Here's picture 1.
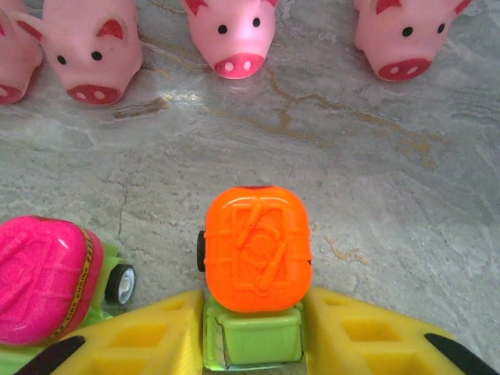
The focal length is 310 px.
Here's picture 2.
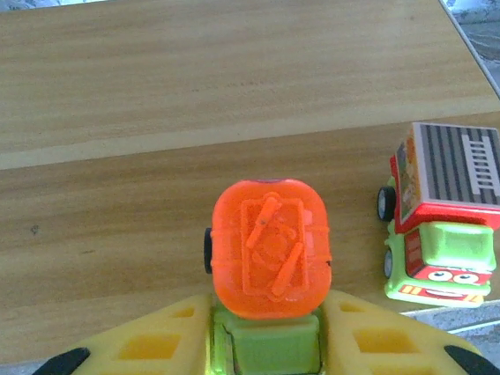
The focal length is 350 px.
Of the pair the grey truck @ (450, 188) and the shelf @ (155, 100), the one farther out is the shelf.
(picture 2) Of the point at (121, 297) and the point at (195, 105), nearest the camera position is the point at (121, 297).
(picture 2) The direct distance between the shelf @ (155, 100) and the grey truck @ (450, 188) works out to 132 millimetres.
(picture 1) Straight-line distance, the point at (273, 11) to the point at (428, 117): 69 millimetres.
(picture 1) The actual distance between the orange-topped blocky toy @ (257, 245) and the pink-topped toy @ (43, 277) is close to 49 millimetres.
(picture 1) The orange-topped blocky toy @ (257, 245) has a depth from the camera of 69 millimetres.
